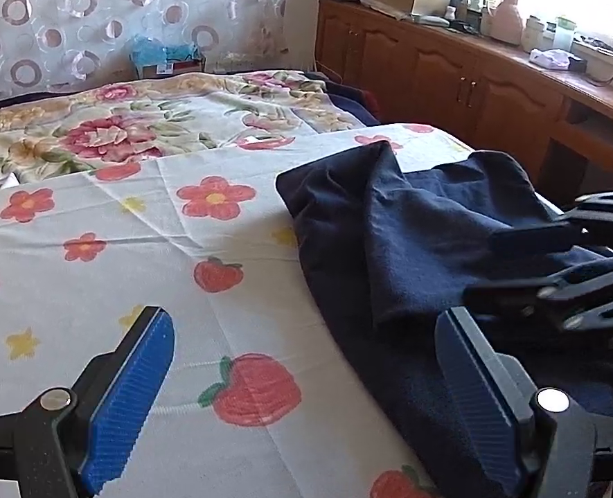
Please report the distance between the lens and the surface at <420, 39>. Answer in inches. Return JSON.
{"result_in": 57.9}
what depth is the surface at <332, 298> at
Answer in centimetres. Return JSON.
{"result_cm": 26.6}
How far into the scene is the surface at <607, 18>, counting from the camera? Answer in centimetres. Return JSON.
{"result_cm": 112.4}
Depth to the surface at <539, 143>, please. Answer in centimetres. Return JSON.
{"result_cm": 116.9}
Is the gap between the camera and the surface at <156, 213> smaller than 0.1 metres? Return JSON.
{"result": false}
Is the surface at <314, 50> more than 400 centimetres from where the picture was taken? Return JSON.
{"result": false}
